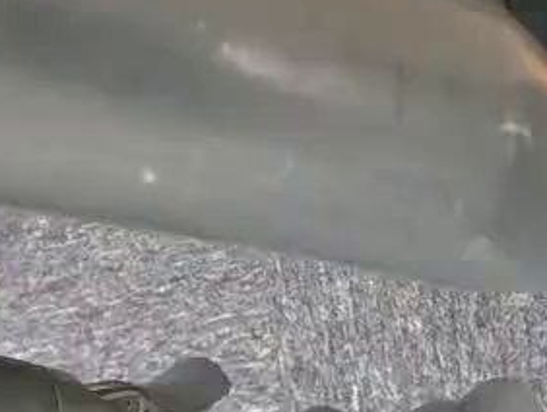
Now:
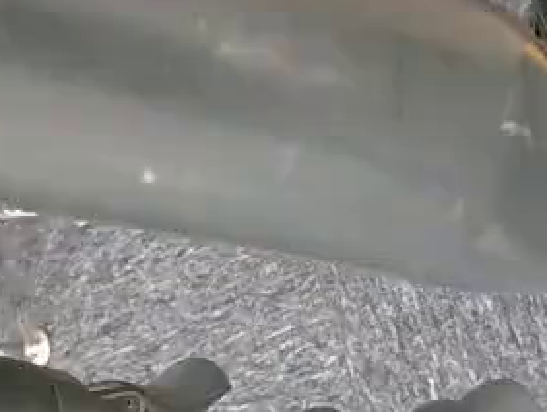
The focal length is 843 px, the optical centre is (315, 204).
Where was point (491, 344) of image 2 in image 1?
[415, 363]
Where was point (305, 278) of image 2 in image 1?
[250, 271]
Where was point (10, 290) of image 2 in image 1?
out of view
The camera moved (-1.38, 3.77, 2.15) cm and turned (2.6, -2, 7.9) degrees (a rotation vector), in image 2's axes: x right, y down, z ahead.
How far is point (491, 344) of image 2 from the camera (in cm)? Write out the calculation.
Match in image 1: (415, 363)
Lens distortion: small
With the camera's turn undone = (415, 363) rotated by (-2.6, 2, -7.9) degrees = (470, 386)
Shift in y = 386 - 344 = 42 px
Pixels from centre = 386 - 204 = 182 px
Depth = (focal length · move down - pixels from centre · move ahead) / shift = (843 · 3.77 - 182 · 2.15) / 42 = (3178.11 - 391.3) / 42 = 2786.81 / 42 = 66.4 cm
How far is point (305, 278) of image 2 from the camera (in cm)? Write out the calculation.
Match in image 1: (250, 271)
Lens distortion: small
With the camera's turn undone = (250, 271) rotated by (-2.6, 2, -7.9) degrees = (292, 316)
Shift in y = 316 - 278 = 38 px
Pixels from centre = 316 - 204 = 112 px
Depth = (focal length · move down - pixels from centre · move ahead) / shift = (843 · 3.77 - 112 · 2.15) / 38 = (3178.11 - 240.8) / 38 = 2937.31 / 38 = 77.3 cm
